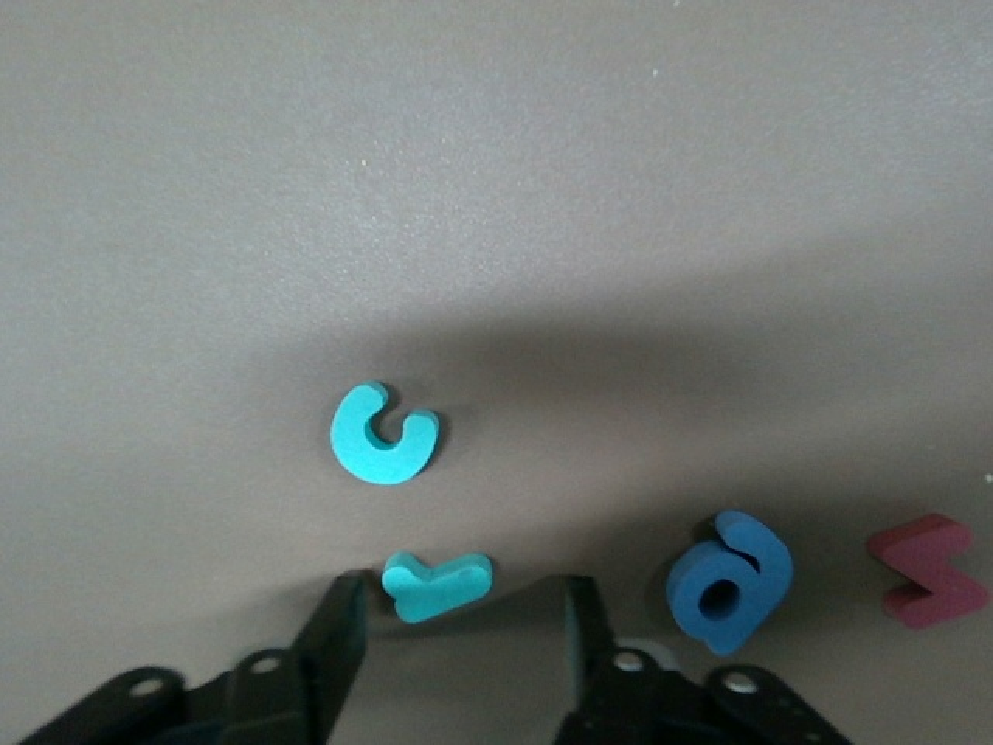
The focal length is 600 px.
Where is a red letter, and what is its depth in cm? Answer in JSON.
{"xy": [930, 570], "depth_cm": 14.8}
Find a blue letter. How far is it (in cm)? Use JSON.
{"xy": [730, 581], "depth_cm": 15.3}
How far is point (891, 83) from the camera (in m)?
0.139
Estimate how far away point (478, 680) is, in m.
0.160
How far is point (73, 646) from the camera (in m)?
0.160
